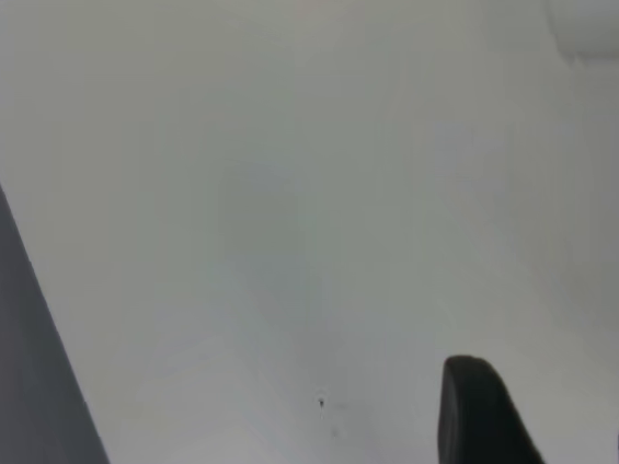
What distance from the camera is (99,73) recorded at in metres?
0.505

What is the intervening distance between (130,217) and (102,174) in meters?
0.042

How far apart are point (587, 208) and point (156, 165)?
29.1 centimetres

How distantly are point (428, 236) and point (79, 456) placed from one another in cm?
51.2

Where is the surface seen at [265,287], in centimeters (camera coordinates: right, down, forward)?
(-2.9, 3.7, 44.8)

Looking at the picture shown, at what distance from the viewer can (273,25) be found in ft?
1.412

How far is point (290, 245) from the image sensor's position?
1.429 ft

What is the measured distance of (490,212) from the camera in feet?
1.219

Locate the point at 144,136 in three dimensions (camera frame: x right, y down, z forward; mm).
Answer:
(-120, -70, 489)

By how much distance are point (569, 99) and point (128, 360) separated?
0.361 meters

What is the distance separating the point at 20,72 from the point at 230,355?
0.290 metres

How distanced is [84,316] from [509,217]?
343 millimetres

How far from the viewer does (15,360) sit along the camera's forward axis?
701mm

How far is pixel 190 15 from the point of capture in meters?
0.461

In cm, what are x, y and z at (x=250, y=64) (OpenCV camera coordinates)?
(-3.8, -10.9, 44.1)

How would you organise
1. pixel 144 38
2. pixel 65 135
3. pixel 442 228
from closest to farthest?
pixel 442 228 < pixel 144 38 < pixel 65 135

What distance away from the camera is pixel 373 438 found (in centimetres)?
41.7

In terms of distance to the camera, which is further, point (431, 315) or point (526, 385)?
point (431, 315)

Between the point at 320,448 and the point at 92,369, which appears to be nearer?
the point at 320,448

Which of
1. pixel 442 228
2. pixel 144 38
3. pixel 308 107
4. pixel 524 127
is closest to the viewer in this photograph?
pixel 524 127

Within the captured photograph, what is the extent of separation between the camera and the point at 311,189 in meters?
0.425

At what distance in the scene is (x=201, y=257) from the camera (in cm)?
47.3

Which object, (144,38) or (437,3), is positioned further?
(144,38)
